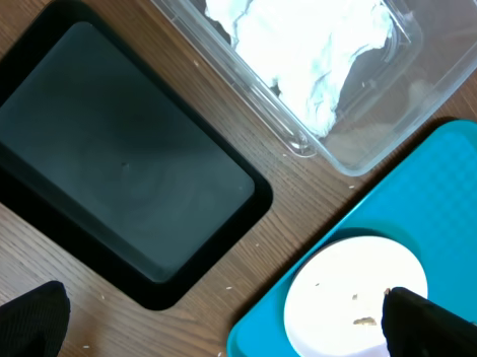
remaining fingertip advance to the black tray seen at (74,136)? Around 24.9 centimetres to go.
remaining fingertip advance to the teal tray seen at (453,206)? Around 29.0 centimetres to go.
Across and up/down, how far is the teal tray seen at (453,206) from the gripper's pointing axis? The sideways and vertical offset from the gripper's axis to the teal tray seen at (453,206) is 28.5 centimetres to the right and 13.6 centimetres down.
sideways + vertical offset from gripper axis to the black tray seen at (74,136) Aligning the claw with the black tray seen at (74,136) in the gripper's own frame takes 15.6 centimetres to the left and 3.1 centimetres down.
